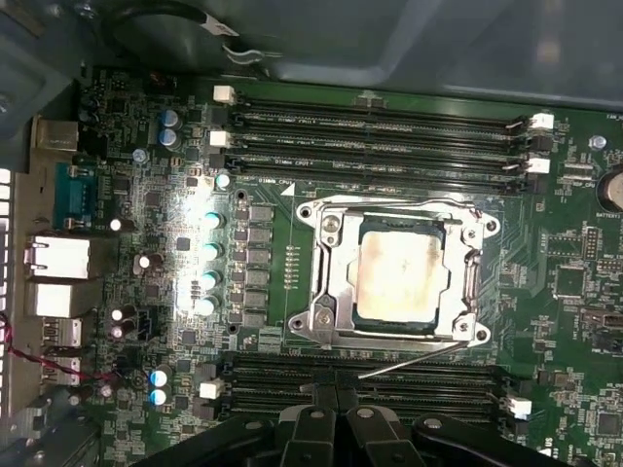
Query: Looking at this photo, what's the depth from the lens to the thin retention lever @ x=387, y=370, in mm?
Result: Approx. 196 mm
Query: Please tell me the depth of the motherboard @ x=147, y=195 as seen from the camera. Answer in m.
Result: Approx. 0.190 m
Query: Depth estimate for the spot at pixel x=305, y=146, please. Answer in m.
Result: Approx. 0.189 m
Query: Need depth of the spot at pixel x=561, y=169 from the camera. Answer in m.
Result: Approx. 0.198 m
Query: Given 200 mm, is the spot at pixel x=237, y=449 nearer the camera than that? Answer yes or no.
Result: Yes
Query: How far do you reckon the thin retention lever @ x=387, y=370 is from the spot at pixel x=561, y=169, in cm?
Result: Approx. 13.7 cm
